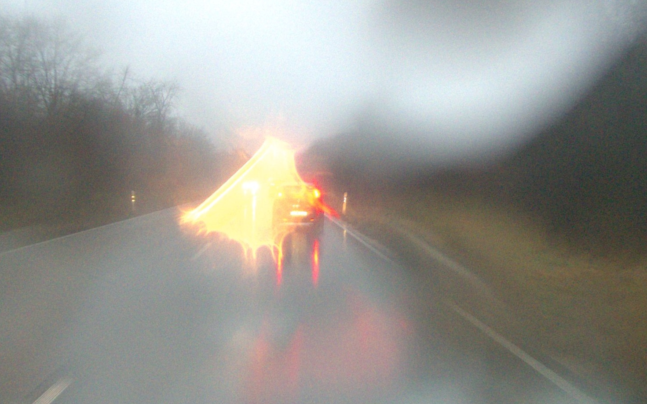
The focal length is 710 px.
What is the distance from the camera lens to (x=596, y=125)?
20454 millimetres

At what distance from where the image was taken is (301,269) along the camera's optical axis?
21.9m

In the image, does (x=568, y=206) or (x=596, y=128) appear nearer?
(x=568, y=206)

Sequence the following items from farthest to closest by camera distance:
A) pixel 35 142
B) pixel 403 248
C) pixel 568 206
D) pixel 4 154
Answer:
pixel 35 142 → pixel 4 154 → pixel 568 206 → pixel 403 248

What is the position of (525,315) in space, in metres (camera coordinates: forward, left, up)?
(8.27, -2.31, -1.23)

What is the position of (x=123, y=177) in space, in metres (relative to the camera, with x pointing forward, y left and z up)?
(43.89, 12.49, 1.44)

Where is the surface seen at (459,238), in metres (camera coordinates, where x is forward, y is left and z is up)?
(21.15, -4.00, -1.01)

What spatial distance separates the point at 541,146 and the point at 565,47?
6.63 m

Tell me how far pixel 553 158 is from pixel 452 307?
1661 cm

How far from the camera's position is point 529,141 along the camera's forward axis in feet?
82.2

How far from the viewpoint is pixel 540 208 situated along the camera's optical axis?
19509 mm

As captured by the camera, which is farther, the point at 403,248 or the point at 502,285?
the point at 403,248

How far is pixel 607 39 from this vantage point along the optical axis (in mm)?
18103

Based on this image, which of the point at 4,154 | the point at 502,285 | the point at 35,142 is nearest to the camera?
the point at 502,285

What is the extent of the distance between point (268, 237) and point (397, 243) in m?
6.17

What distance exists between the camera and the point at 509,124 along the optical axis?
2527 cm

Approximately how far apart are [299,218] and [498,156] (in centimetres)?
860

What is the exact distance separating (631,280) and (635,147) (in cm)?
760

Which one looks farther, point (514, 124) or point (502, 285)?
point (514, 124)

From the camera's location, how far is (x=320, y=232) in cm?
2176

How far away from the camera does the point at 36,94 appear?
32.5 metres

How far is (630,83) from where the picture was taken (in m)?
18.0

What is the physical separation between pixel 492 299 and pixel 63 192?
90.8ft
